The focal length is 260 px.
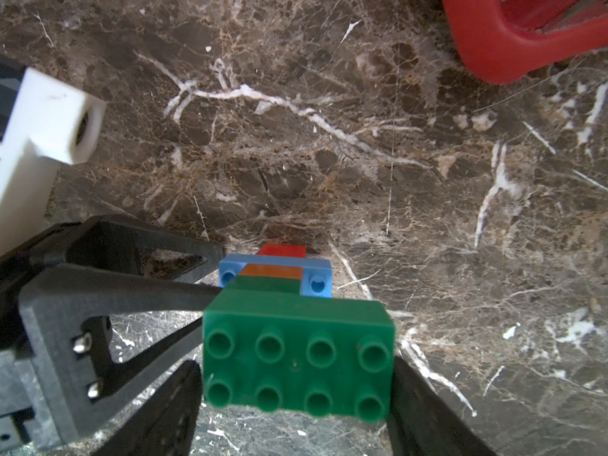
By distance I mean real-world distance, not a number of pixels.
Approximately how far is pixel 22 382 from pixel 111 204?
14.1cm

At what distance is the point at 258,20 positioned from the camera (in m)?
0.181

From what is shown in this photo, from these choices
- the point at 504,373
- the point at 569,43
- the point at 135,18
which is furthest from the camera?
the point at 504,373

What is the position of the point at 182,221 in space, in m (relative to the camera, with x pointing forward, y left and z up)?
(0.199, 0.097, 0.005)

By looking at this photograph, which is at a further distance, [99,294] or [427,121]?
[427,121]

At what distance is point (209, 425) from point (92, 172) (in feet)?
0.722

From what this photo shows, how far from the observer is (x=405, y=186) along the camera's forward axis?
7.55 inches

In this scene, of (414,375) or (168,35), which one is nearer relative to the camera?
(414,375)

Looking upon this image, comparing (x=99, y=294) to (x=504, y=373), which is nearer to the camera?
(x=99, y=294)

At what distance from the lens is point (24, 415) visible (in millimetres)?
96

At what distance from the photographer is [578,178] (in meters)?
0.188

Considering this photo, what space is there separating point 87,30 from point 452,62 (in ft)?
0.878

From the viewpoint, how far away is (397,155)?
18.9 centimetres

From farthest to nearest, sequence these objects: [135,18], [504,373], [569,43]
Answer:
1. [504,373]
2. [135,18]
3. [569,43]

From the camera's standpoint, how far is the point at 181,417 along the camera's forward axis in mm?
82

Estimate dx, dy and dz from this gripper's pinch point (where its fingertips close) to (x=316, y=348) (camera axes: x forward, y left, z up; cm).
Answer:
(-1.3, -0.8, 1.4)

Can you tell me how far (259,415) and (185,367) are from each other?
0.557 feet

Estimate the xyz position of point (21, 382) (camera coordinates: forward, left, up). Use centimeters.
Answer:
(9.0, 10.4, -5.3)

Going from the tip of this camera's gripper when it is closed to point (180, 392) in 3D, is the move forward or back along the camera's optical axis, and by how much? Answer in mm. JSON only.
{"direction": "back", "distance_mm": 17}

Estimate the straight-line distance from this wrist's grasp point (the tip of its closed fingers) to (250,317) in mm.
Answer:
30

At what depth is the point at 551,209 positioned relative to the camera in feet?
0.627

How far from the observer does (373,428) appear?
0.706 feet

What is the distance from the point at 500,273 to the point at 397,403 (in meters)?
0.162

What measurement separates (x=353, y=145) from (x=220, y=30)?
0.408 ft

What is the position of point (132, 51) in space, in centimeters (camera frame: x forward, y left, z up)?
(18.5, 12.9, 12.3)

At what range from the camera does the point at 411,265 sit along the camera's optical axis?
198mm

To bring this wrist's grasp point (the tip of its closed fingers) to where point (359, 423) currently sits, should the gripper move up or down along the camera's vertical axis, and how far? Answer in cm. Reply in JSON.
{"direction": "down", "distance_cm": 10.1}
